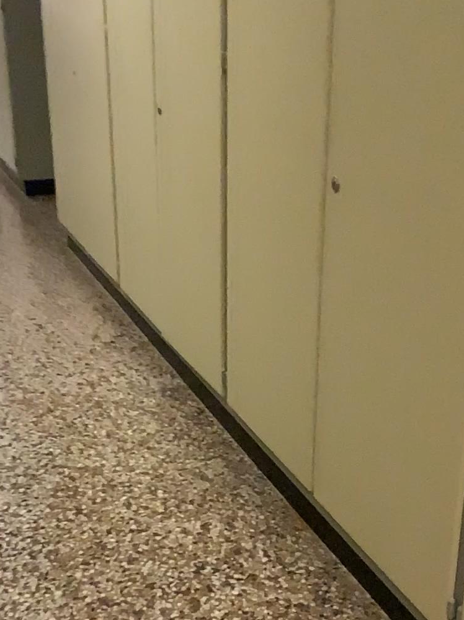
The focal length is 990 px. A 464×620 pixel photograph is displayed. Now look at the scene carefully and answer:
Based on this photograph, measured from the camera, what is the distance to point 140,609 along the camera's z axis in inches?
90.7

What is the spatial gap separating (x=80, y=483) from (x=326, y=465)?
2.77ft

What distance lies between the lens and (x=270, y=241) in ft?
8.56

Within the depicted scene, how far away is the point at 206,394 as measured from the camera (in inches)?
133

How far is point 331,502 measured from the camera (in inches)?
95.9

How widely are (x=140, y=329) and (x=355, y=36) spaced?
2.20 m

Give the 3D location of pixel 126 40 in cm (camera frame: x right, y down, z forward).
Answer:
(-38, -96, 365)

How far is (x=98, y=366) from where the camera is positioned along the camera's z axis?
148 inches

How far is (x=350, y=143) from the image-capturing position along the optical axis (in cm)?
214

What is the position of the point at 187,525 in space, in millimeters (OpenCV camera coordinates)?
(-122, 591, 2674)

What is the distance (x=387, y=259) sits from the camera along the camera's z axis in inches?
80.1

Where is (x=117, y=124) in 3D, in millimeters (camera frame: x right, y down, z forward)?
(-445, -712, 3892)

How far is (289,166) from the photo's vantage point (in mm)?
2454

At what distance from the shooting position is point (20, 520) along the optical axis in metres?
2.70

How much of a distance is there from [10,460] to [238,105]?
1.28 meters
